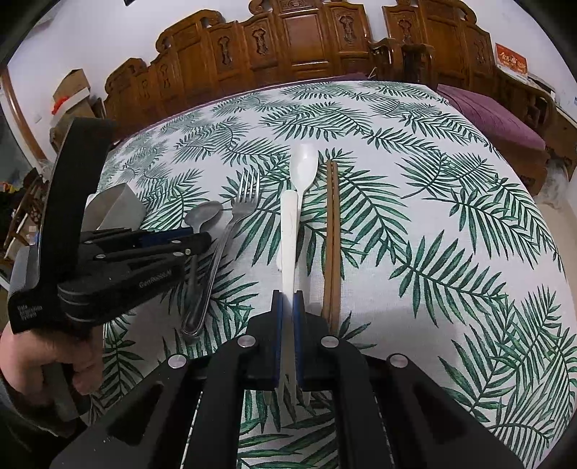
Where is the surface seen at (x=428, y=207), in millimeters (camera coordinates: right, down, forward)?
(134, -34, 178)

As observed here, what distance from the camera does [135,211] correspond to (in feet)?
0.82

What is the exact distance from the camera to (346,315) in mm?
142

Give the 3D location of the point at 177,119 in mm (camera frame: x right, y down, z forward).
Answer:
(-375, -425, 607)

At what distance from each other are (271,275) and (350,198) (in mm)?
104

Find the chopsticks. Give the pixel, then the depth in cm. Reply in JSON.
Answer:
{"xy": [333, 223], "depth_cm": 18.7}

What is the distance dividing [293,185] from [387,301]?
0.15m

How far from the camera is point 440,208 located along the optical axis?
175 mm

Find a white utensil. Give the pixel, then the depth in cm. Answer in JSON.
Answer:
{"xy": [290, 231], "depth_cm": 15.0}

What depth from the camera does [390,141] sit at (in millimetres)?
254

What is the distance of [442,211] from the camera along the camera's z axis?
172mm

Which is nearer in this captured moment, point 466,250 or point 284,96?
point 466,250

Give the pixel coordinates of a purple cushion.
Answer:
[494, 118]

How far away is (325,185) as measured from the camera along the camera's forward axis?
0.22 meters

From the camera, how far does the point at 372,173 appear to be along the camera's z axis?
0.22 metres

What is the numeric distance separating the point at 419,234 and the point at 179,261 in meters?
0.18

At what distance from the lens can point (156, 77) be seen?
1.03 m

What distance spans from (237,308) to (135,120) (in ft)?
6.28

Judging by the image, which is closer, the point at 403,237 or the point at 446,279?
the point at 446,279

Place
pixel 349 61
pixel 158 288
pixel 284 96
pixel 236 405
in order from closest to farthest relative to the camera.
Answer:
pixel 236 405
pixel 158 288
pixel 284 96
pixel 349 61
